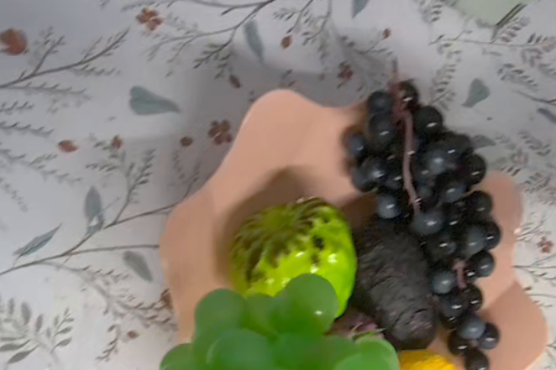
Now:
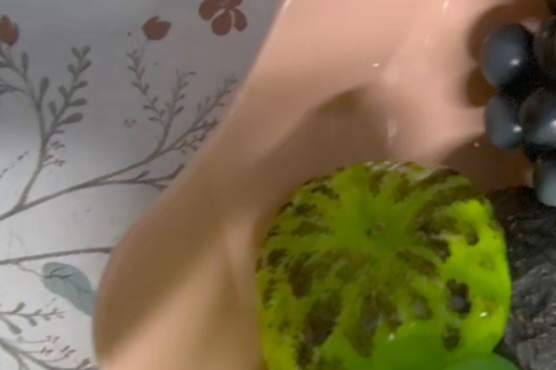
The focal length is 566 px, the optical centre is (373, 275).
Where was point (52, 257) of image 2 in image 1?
[128, 248]
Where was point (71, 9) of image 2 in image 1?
[146, 132]
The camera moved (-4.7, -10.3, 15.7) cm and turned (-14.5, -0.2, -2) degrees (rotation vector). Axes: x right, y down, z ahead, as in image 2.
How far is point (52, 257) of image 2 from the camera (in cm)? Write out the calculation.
In image 1: (128, 248)
Lens distortion: small
Without the rotation = (128, 248) rotated by (14.5, 0.2, 2) degrees = (122, 91)
Shift in y = 91 - 257 = -166 px
Pixels from centre = 91 - 275 = -184 px
Depth = (focal length × move down - pixels from centre × move ahead) / shift = (566 × (-10.3) - (-184) × 15.7) / (-166) = (-5829.8 - (-2888.8)) / (-166) = -2941 / (-166) = 17.7 cm
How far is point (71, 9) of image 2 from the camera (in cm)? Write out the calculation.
In image 1: (146, 132)
Lens distortion: small, but non-square pixels can throw off triangulation
Depth ≈ 17.4 cm
